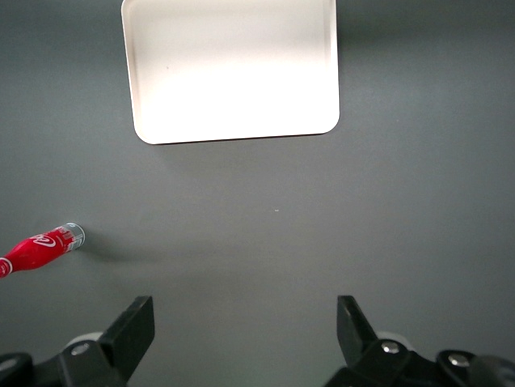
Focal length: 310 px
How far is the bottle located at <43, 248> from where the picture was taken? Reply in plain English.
Estimated at 520 mm.
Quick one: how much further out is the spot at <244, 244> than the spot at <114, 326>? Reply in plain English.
Roughly 499 mm.
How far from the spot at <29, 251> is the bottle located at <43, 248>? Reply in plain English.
Close to 21 mm.
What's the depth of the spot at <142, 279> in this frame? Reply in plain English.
It's about 629 mm away.
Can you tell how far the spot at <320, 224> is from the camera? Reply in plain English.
Estimated at 607 mm.
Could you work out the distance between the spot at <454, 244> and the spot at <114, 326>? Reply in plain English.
Best guess: 665 mm.
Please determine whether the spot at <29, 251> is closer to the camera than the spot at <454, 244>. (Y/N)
Y
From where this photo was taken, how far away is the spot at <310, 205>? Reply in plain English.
The depth is 602 mm.
